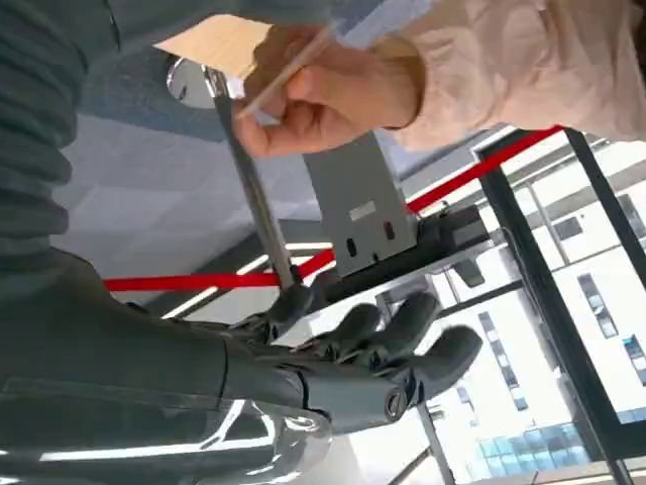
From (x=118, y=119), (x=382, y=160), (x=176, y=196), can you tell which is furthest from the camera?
(x=176, y=196)

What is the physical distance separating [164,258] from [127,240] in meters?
0.50

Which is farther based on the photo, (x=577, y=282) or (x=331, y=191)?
(x=577, y=282)

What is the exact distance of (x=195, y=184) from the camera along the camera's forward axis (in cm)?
241.7

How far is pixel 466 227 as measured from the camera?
1.00m

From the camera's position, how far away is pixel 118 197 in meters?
2.28

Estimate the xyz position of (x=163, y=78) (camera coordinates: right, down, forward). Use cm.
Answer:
(-56.9, -58.8, 161.9)

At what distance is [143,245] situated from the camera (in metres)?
2.94

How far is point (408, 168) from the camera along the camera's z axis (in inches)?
128.49

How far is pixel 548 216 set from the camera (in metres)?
3.28

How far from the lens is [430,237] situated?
0.99m

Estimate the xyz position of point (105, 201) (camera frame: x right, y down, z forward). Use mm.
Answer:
(-1075, -203, 2267)

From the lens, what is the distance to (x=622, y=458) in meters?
2.59

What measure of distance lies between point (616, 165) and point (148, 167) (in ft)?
9.74

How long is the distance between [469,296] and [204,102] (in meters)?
2.59

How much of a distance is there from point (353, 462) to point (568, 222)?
235.8 cm

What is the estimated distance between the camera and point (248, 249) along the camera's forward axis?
137.27 inches

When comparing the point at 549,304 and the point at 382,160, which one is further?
the point at 549,304

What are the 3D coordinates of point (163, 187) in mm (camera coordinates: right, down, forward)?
(-819, -284, 2333)

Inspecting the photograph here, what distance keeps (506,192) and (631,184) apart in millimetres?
829

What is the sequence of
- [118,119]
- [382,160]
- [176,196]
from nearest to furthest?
[382,160]
[118,119]
[176,196]

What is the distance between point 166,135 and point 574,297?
2.88 m

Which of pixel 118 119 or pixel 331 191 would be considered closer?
pixel 331 191
